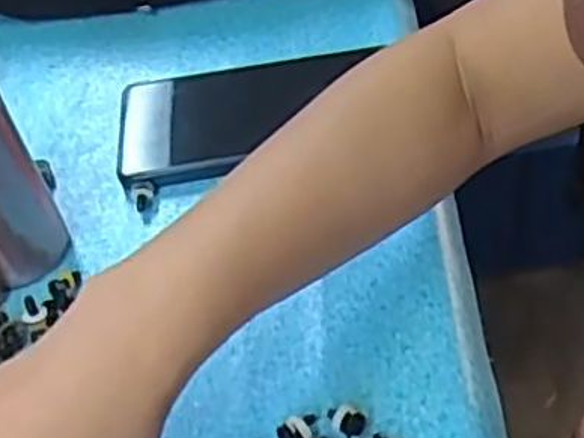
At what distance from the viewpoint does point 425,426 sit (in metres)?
0.39

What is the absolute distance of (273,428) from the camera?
406mm

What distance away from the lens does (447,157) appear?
0.39m

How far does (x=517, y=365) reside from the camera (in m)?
1.23

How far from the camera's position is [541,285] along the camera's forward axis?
1301 mm

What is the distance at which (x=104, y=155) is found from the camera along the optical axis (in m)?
0.53

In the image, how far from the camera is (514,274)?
1.30 m

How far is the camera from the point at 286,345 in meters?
0.43

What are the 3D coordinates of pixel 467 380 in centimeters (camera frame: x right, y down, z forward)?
(8.0, 7.3, 40.5)

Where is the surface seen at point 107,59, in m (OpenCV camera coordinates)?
(-0.119, -0.105, 0.582)

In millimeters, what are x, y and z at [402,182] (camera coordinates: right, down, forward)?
(49, -16, 385)

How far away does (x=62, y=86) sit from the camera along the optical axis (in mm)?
569
